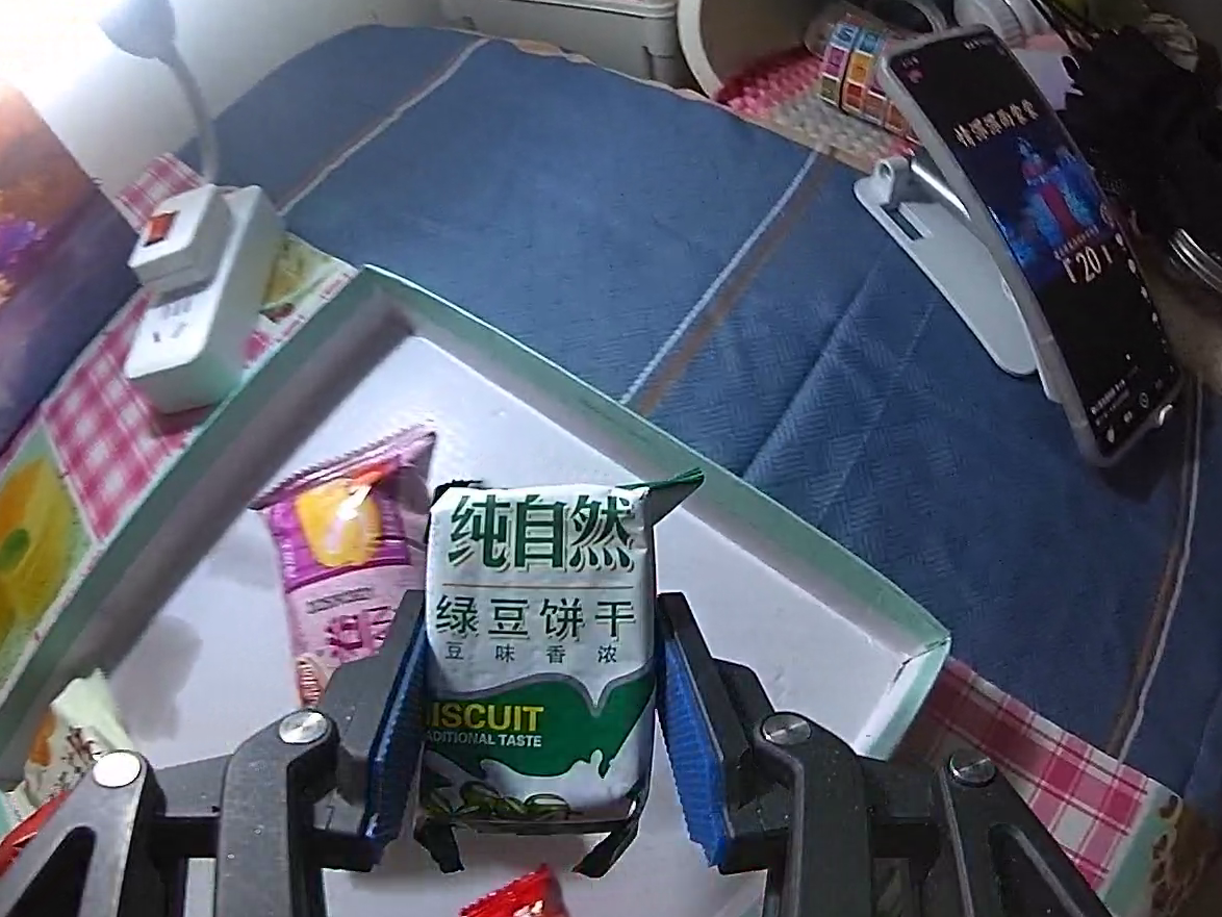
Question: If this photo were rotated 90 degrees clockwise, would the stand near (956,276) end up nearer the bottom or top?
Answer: bottom

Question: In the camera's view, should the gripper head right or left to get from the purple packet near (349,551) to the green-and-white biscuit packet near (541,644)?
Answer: right

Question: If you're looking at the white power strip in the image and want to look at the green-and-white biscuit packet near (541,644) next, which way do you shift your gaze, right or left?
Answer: right

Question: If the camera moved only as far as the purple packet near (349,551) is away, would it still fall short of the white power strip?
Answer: yes

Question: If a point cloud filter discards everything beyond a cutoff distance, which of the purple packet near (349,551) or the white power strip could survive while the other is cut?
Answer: the purple packet

